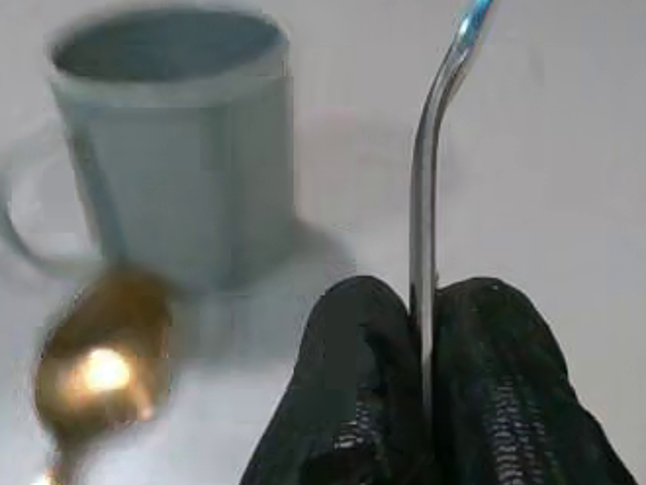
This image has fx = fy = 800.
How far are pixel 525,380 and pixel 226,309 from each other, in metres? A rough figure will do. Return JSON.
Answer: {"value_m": 0.22}
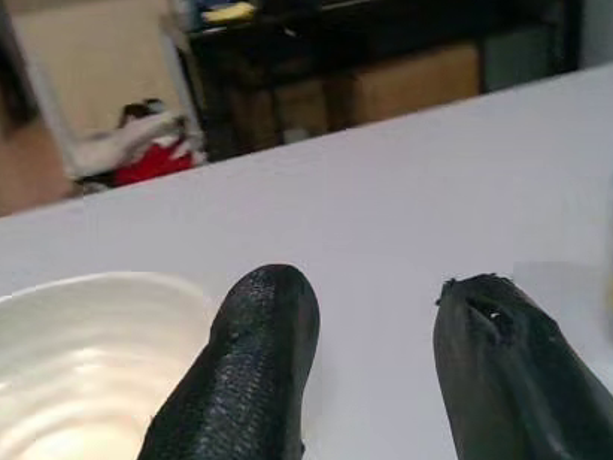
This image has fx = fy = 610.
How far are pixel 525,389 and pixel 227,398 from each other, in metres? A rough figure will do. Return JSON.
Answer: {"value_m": 0.03}
